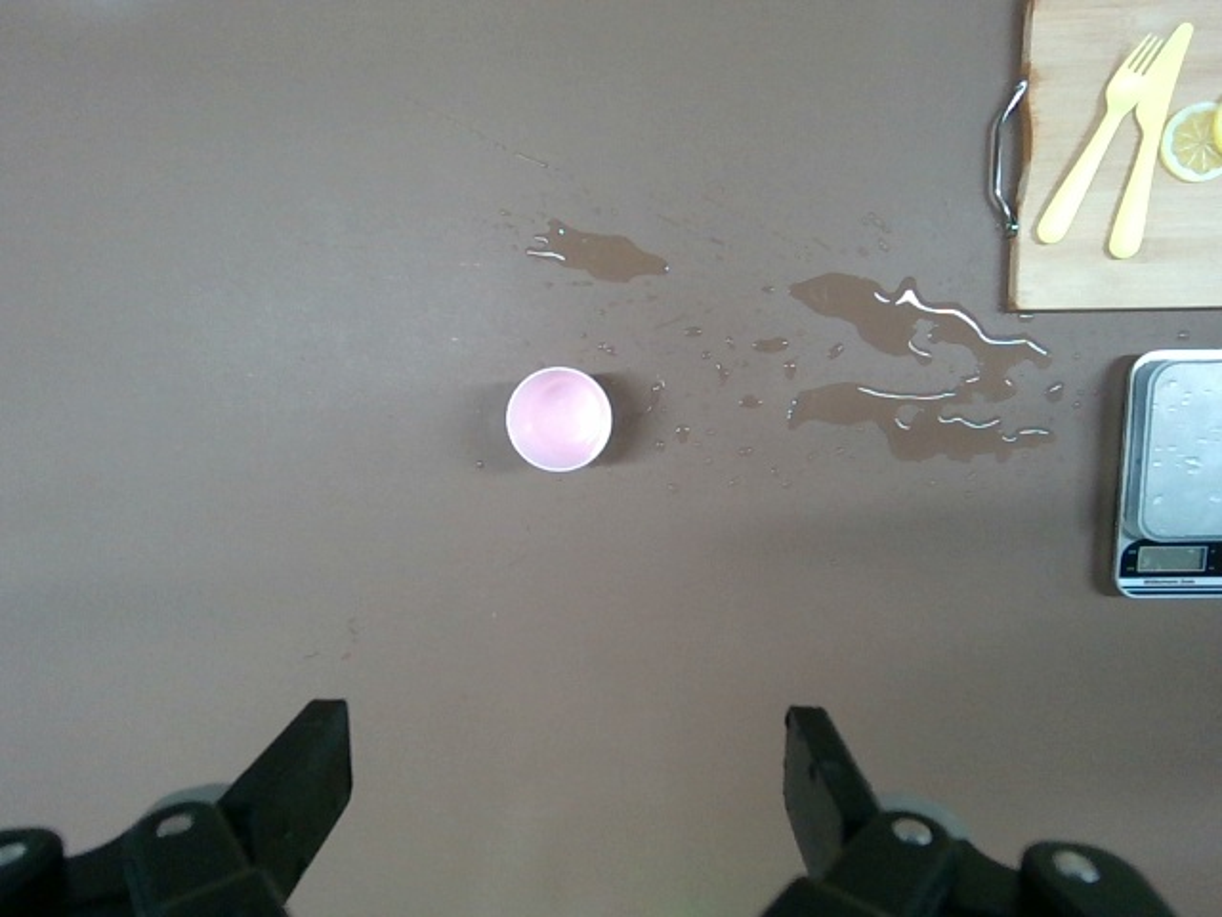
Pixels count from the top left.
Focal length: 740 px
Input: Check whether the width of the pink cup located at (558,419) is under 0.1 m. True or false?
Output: true
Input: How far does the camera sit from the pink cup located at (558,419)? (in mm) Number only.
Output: 583
